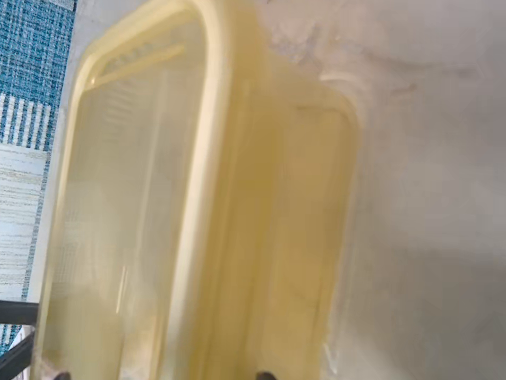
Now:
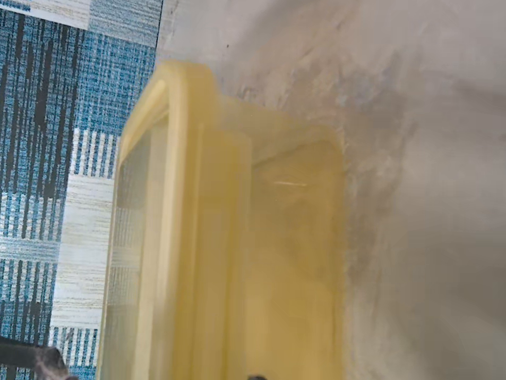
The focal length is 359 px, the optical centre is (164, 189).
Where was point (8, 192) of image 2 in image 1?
out of view
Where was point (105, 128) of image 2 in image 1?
[15, 91]
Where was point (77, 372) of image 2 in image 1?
out of view
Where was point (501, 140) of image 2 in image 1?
[391, 92]
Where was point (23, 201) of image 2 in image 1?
out of view
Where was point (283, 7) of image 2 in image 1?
out of view
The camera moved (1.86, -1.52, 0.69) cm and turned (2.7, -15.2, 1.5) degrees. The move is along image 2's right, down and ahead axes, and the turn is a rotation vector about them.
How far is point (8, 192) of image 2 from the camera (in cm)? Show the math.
Same point in image 1: out of view, so can't triangulate
Depth ≈ 56.9 cm
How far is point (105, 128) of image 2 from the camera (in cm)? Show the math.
Same point in image 1: (15, 91)
Lens distortion: small, but non-square pixels can throw off triangulation
Depth ≈ 58.6 cm
